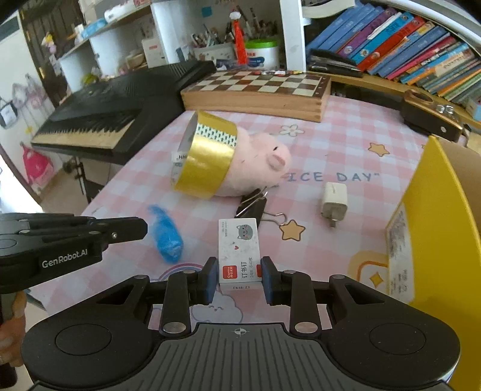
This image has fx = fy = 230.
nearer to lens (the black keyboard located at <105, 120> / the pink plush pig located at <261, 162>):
the pink plush pig
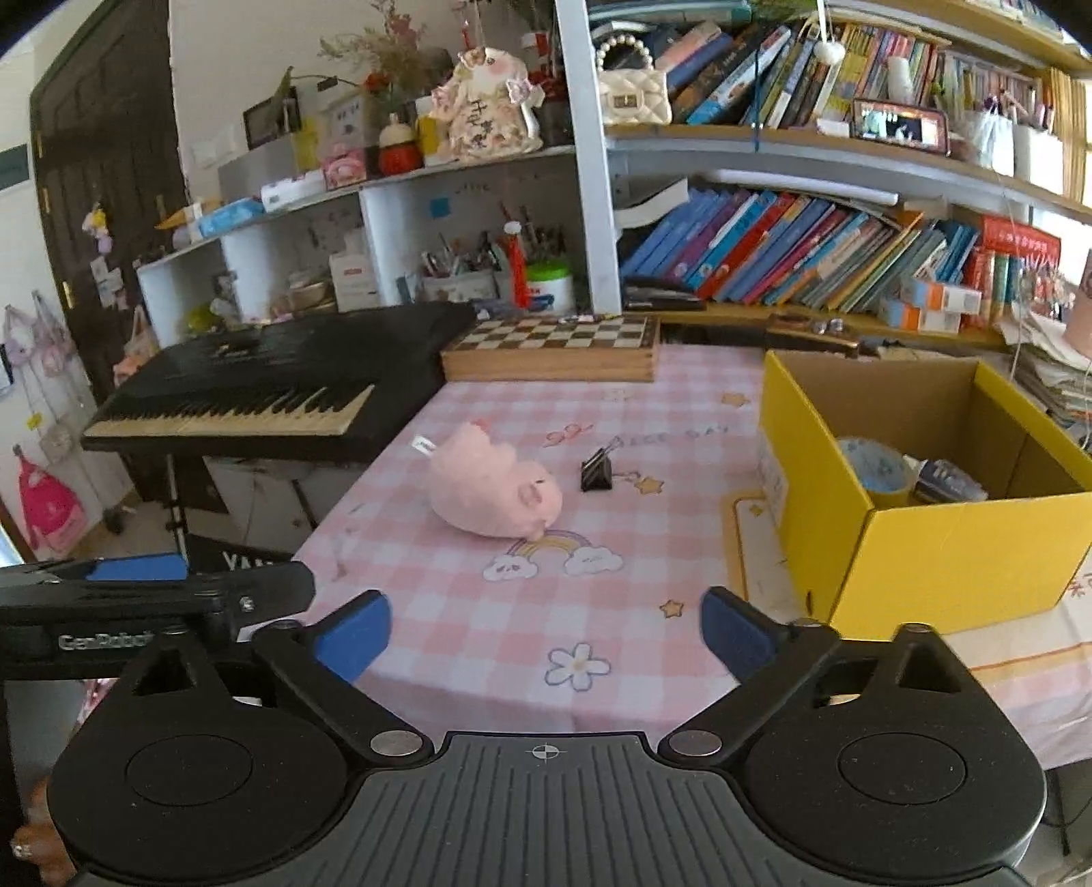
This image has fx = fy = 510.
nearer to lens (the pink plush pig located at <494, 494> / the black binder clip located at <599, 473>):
the pink plush pig
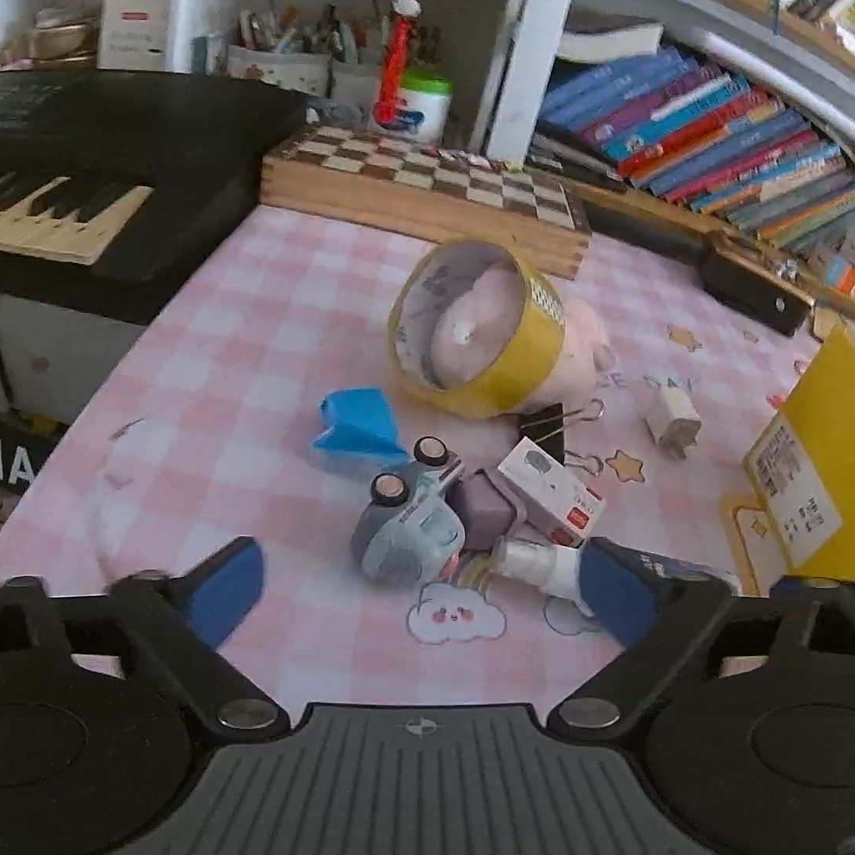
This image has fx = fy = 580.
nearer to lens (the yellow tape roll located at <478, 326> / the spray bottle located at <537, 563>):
the spray bottle
